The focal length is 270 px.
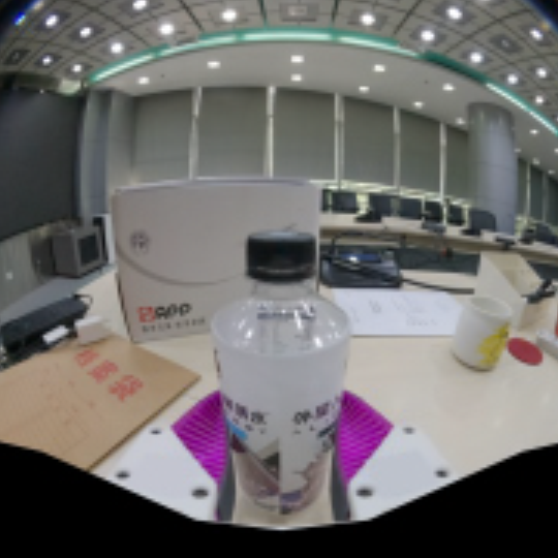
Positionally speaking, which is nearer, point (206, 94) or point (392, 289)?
point (392, 289)

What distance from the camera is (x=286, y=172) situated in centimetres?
485.6

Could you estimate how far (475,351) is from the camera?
0.287 m

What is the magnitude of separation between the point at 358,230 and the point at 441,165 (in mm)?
5211

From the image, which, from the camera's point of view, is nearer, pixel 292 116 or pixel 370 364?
pixel 370 364

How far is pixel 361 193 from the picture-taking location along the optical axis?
501.6 cm

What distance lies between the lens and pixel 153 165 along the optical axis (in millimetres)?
4393

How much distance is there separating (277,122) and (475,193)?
153.59 inches

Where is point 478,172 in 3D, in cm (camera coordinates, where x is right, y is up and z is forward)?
(350.8, 191.3, 348.6)

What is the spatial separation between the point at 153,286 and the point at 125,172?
4938 mm

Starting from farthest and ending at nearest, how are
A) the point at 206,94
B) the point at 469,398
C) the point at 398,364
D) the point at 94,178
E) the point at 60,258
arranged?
the point at 206,94, the point at 94,178, the point at 60,258, the point at 398,364, the point at 469,398

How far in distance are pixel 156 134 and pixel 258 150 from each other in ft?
6.591

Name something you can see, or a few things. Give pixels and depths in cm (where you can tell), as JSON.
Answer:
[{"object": "clear water bottle", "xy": [280, 373]}, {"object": "white box", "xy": [209, 258], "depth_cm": 37.1}, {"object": "brown cardboard sheet", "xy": [66, 398], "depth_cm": 22.2}, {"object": "tabletop", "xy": [401, 358], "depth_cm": 34.3}, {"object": "pale cup", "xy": [488, 327], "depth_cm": 27.2}]

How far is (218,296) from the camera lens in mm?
395

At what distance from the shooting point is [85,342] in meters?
0.339

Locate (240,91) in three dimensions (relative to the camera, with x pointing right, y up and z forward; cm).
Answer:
(-74.6, 354.3, 416.7)

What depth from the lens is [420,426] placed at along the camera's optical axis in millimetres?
221

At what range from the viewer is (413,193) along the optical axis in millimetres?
5211
